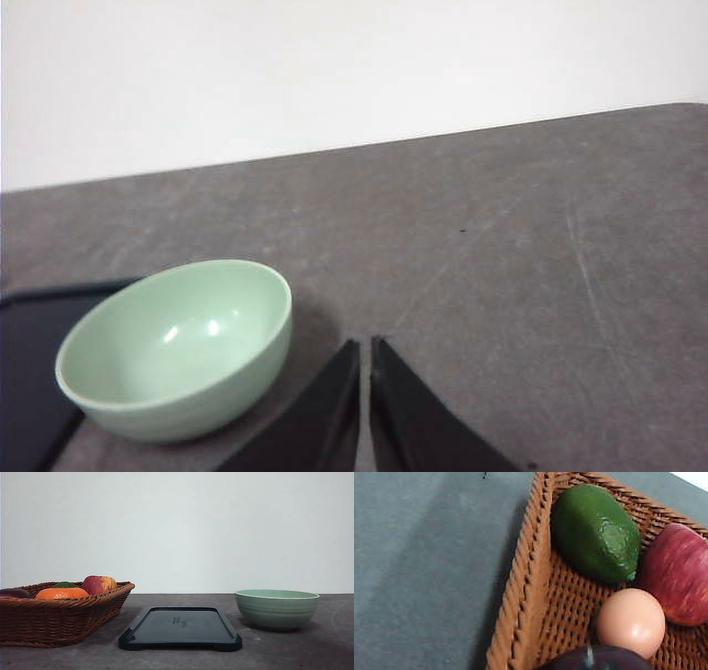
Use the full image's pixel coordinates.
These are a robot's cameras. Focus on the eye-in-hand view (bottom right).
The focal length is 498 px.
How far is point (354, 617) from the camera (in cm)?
26.0
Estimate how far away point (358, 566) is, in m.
0.290
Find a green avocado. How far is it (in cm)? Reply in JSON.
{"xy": [596, 531], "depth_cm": 35.4}
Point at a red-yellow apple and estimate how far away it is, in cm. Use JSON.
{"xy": [686, 573], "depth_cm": 35.1}
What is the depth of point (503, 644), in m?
0.205
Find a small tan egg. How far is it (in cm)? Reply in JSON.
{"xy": [631, 621], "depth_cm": 29.8}
